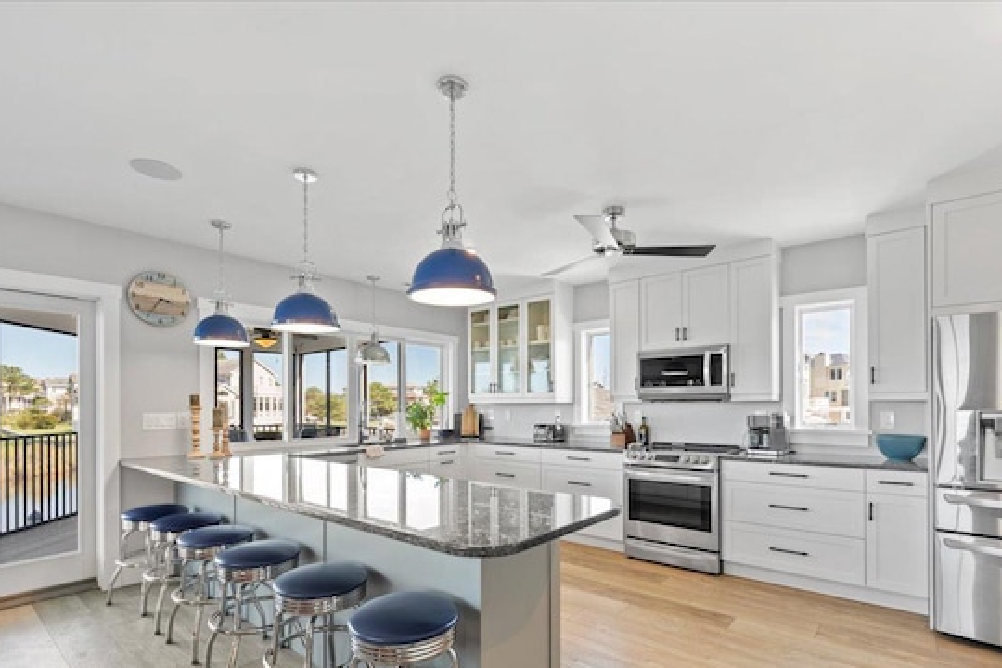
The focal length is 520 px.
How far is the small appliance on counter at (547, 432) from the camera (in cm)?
559.0
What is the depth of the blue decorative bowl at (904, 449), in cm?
351.6
